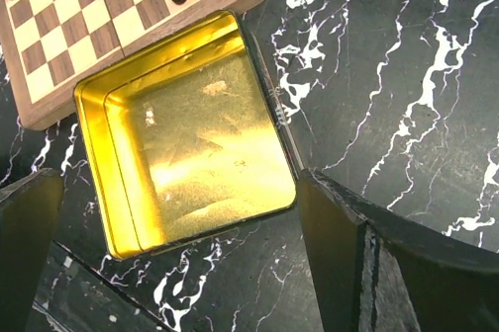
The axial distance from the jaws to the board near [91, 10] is 30 centimetres.
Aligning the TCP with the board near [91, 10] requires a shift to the left.
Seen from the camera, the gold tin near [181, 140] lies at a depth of 41 centimetres.
